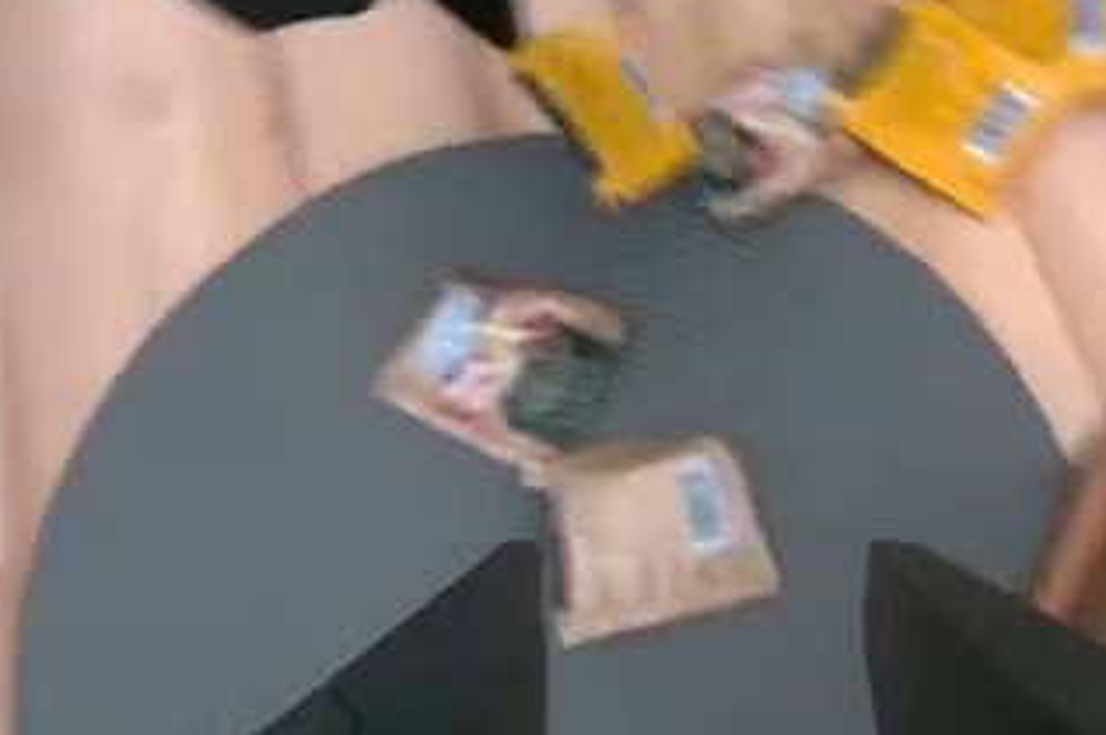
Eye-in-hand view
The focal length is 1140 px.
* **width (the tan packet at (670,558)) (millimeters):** 64
